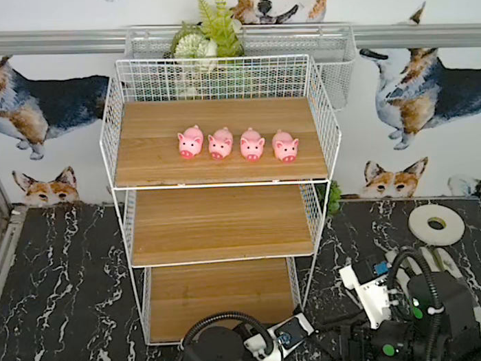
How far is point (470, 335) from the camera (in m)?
0.600
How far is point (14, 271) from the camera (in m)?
1.123
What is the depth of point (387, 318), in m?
0.703
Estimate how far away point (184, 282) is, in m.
1.080
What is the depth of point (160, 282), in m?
1.082
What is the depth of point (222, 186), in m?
0.698
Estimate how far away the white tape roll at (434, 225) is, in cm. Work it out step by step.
Actual size ≈ 12.8 cm
Edge pixels: (407, 225), (462, 225)
Size in pixels = 462 − 407 = 55 px
Focal length ≈ 510 px
Distance = focal length × actual size / size in pixels = 510 × 12.8 / 55 = 118.7 cm
